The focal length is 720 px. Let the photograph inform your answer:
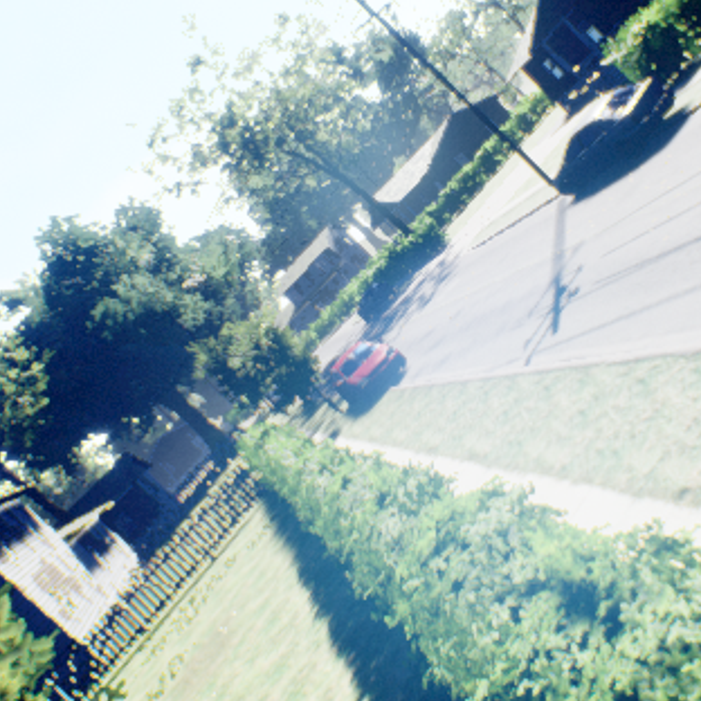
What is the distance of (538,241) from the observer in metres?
21.3

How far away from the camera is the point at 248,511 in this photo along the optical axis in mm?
29079

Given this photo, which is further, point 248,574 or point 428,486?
point 248,574

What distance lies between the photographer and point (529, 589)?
447 cm

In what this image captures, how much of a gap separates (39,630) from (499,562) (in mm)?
30834

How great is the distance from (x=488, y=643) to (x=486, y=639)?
0.12ft

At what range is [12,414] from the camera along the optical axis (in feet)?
180

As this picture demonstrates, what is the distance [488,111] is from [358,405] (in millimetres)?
51949

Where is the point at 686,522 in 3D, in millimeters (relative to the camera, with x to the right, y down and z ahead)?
(2880, 1415, 6186)

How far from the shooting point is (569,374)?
10898 millimetres

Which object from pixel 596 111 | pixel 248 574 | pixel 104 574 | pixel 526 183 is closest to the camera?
pixel 596 111

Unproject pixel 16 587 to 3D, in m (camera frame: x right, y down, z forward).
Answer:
(-12.88, 8.90, 31.27)

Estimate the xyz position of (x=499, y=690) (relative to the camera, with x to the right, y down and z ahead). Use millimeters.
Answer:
(791, 1699, 3947)

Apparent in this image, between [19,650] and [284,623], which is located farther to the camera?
[284,623]

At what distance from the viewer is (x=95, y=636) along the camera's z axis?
27870mm

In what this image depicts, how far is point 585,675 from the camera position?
323 cm

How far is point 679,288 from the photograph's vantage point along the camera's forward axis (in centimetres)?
994

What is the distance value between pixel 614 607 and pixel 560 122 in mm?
46347

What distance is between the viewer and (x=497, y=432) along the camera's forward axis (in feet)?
38.6

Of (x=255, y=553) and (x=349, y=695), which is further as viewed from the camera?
(x=255, y=553)

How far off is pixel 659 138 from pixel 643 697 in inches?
706

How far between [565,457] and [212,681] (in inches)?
398

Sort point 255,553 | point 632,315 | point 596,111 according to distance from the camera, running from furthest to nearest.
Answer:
point 255,553 → point 596,111 → point 632,315
